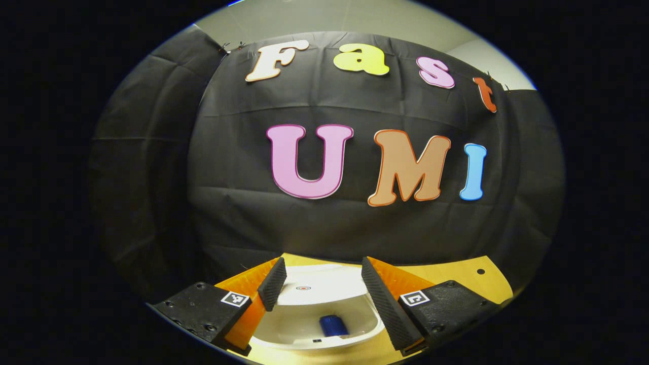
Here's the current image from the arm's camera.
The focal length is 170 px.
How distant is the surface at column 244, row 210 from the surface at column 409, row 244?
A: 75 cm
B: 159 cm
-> A
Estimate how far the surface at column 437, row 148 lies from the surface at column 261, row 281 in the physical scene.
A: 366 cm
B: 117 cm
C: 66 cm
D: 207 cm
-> C
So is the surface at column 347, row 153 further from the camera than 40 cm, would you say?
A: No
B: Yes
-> B
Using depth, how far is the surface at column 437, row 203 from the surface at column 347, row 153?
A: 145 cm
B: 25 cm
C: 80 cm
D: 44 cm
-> D
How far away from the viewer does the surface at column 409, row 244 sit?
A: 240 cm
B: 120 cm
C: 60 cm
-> C
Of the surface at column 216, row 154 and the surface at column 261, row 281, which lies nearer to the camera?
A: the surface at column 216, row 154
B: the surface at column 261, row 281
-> B
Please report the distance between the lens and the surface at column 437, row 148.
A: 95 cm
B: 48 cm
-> B
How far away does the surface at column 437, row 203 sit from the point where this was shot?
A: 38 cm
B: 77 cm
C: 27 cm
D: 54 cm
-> D
